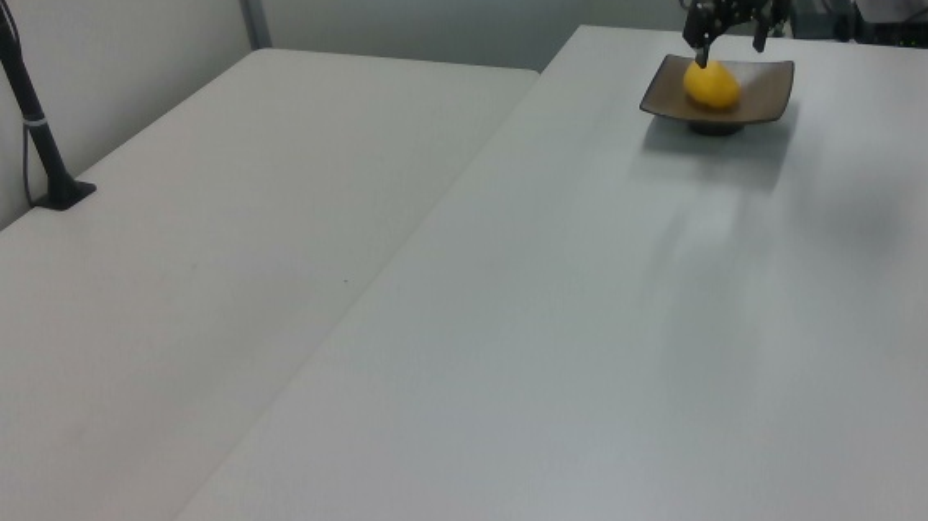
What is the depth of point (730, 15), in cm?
137.1
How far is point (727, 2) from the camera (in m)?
1.357
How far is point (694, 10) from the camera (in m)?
1.367
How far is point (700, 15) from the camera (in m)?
1.356
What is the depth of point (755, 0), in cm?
133.6
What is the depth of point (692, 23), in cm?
137.7
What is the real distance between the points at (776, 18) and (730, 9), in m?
0.092
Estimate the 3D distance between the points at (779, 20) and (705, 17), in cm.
12.8
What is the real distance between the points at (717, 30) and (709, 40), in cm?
1.9
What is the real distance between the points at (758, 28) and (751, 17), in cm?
5.0
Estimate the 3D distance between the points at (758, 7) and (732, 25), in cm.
4.2
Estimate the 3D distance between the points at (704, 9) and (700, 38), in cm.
5.1
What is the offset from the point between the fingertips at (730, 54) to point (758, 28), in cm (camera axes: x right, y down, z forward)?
3.8, -3.5, -1.2
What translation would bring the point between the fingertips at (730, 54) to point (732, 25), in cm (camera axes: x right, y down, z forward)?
-1.0, -2.7, -6.0
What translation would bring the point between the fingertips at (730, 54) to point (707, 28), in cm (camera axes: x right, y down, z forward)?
-4.2, -2.6, -4.6
